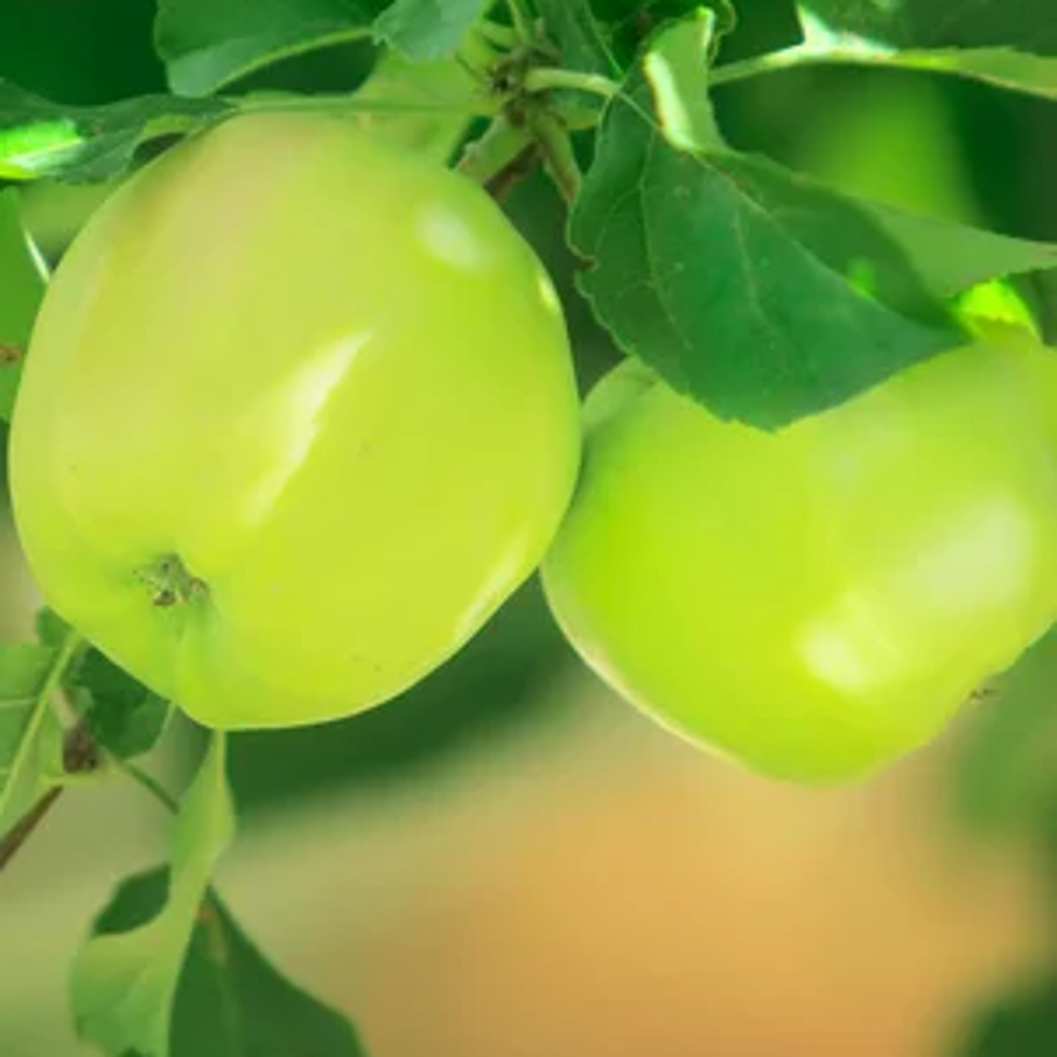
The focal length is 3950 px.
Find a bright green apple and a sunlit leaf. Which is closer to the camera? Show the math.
Bright green apple: pixel (292, 421), depth ≈ 46.7 cm
Sunlit leaf: pixel (155, 946), depth ≈ 54.2 cm
Compare the depths: 46.7 < 54.2
Closer: bright green apple
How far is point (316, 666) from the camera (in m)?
0.48
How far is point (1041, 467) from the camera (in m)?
0.51
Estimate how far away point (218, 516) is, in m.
0.47
